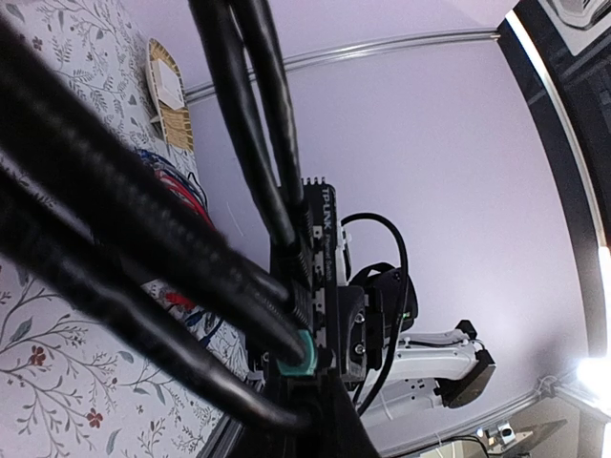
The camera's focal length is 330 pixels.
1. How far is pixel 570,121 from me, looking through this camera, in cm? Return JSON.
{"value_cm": 148.9}
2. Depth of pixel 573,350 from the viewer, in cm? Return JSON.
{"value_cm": 67.9}
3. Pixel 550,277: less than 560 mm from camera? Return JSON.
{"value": false}
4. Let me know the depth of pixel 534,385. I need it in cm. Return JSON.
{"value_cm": 67.6}
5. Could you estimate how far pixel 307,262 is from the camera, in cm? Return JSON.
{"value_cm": 10.1}
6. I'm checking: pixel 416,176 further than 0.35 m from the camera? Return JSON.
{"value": true}
